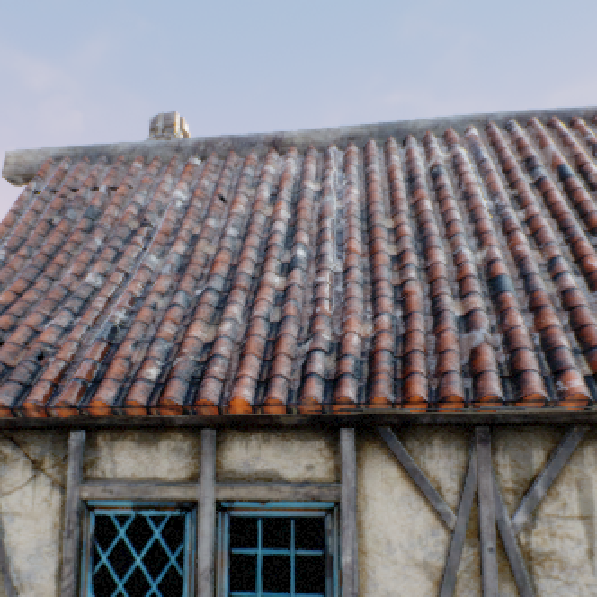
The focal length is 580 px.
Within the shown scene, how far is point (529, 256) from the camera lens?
4128 millimetres

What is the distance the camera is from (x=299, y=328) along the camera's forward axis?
146 inches

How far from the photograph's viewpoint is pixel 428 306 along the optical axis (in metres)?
3.80

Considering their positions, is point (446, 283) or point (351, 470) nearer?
point (351, 470)

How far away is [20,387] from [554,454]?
3175mm

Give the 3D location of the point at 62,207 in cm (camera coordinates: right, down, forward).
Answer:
(-228, -84, 564)

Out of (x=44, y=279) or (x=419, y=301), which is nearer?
(x=419, y=301)

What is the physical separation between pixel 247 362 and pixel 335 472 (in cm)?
85

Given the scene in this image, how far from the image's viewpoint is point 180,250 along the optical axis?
4707mm

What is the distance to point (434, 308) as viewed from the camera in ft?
12.3

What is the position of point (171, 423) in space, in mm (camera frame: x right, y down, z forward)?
(-795, 793, 3509)

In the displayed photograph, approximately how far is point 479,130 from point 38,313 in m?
4.52

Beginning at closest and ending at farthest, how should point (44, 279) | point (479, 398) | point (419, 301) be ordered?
point (479, 398), point (419, 301), point (44, 279)

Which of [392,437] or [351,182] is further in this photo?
[351,182]

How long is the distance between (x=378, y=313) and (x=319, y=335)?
1.43ft

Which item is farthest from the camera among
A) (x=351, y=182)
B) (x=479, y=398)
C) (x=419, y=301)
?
(x=351, y=182)

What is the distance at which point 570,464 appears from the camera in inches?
129

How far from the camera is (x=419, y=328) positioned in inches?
139

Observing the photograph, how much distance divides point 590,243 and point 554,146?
1590mm

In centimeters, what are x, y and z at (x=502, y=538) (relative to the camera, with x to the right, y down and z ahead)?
(116, 138, 316)

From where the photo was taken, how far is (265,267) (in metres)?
4.36

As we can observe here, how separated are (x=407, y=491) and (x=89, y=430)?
2.04 m

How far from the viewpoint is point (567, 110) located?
6.05 metres
